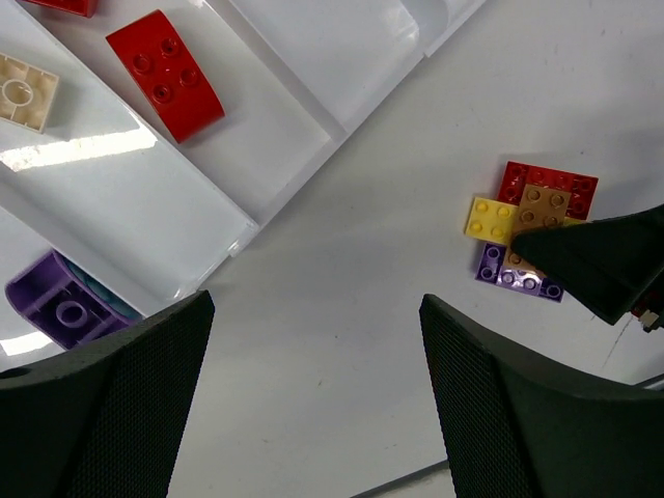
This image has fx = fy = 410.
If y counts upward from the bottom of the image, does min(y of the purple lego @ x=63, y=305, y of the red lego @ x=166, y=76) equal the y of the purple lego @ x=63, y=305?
yes

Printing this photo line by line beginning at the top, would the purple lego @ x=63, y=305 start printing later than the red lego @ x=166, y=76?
yes

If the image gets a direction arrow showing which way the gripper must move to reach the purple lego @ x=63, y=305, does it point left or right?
left

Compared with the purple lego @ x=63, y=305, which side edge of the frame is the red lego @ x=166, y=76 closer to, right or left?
right

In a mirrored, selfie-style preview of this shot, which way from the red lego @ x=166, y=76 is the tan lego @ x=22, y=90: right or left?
right

